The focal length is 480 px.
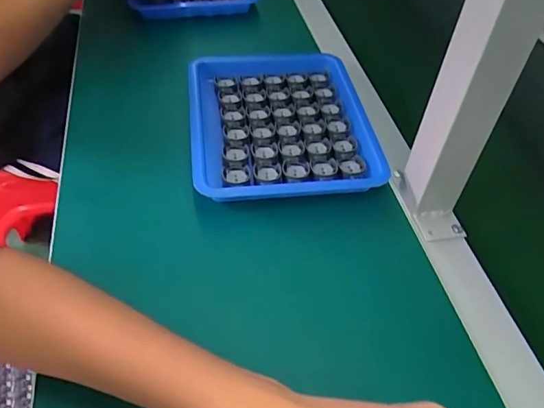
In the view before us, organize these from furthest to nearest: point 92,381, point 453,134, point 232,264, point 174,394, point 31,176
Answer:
point 31,176, point 232,264, point 453,134, point 92,381, point 174,394

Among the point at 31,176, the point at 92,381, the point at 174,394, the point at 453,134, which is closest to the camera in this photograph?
the point at 174,394

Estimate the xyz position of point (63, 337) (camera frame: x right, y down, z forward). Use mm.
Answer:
(-107, 69, 247)

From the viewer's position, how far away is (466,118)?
0.345 m

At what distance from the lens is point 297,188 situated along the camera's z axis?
1.350ft

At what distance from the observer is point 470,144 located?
36.6cm

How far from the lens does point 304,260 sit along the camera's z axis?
480 mm

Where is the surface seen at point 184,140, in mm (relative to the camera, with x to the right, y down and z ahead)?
(-123, -90, 672)

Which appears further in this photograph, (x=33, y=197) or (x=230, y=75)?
(x=33, y=197)

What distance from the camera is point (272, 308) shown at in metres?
0.528

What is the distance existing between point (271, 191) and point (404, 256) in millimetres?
161

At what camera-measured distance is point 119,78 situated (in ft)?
2.226

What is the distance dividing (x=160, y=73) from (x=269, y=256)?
1.160 ft

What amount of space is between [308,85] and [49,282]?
364mm

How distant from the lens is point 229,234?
0.459 meters

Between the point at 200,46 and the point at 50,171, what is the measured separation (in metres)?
0.287

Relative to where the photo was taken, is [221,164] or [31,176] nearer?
[221,164]

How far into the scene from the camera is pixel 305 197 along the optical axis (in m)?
0.422

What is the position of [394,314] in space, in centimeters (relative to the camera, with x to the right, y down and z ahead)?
(13.2, 11.9, 51.2)

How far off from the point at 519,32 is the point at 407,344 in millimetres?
346

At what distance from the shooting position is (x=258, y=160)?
0.446 metres

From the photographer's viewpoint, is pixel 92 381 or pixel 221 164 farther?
pixel 221 164

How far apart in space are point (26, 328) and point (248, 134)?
27.3 centimetres
